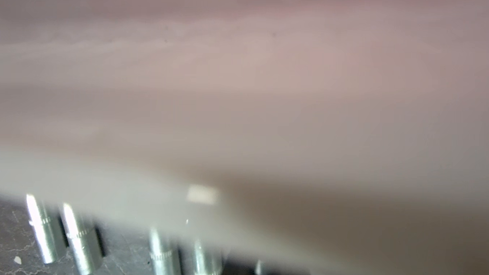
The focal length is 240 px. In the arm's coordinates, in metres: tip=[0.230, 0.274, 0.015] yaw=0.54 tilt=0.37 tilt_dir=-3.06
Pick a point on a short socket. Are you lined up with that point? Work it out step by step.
Short socket: at (44, 221)
Spot straight below the gripper: (262, 256)
Gap right in the image: about -0.125 m
Gap up in the image: about -0.016 m (measured in the arm's xy plane; from this camera angle, the point appears above the landing spot)
Image right, in the arm's axes = (cos(yaw), sin(yaw)) = (cos(0.54), sin(0.54)) = (0.858, 0.514)
Image up, in the arm's axes = (-sin(yaw), cos(yaw)) = (-0.514, 0.858)
Move = gap right * image right + gap up * image up = -0.125 * (0.858, 0.514) + (-0.016) * (-0.514, 0.858) = (-0.099, -0.078) m
Goal = tip + move = (0.230, 0.274) + (-0.099, -0.078) = (0.131, 0.196) m
Distance to move = sqrt((-0.099)^2 + (-0.078)^2) = 0.126 m
Lined up (within 0.02 m)? 0.126 >= 0.02, so no
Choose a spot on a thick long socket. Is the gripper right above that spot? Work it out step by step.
Thick long socket: at (81, 232)
Spot straight below the gripper: (262, 256)
Gap right in the image: about -0.098 m
Gap up in the image: about -0.015 m (measured in the arm's xy plane; from this camera angle, the point appears above the landing spot)
Image right, in the arm's axes = (cos(yaw), sin(yaw)) = (cos(0.54), sin(0.54)) = (0.858, 0.514)
Image up, in the arm's axes = (-sin(yaw), cos(yaw)) = (-0.514, 0.858)
Move = gap right * image right + gap up * image up = -0.098 * (0.858, 0.514) + (-0.015) * (-0.514, 0.858) = (-0.076, -0.063) m
Goal = tip + move = (0.230, 0.274) + (-0.076, -0.063) = (0.154, 0.211) m
Distance to move = sqrt((-0.076)^2 + (-0.063)^2) = 0.099 m
Lined up (within 0.02 m)? 0.099 >= 0.02, so no
